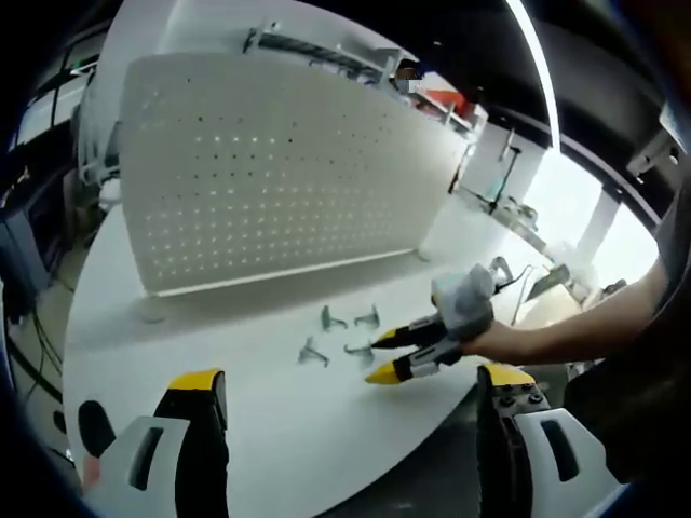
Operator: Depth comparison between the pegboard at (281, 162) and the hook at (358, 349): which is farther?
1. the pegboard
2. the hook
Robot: 2
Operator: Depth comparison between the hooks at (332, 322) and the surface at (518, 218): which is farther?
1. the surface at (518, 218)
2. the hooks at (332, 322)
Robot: 1
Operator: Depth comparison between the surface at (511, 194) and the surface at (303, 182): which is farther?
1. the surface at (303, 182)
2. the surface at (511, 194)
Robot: 2
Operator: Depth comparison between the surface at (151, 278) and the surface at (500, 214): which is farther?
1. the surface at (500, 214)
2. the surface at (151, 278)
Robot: 1
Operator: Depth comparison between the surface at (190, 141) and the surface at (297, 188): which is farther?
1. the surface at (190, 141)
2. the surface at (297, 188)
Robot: 2
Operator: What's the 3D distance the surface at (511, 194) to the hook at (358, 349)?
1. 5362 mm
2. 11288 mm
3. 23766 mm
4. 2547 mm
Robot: 1
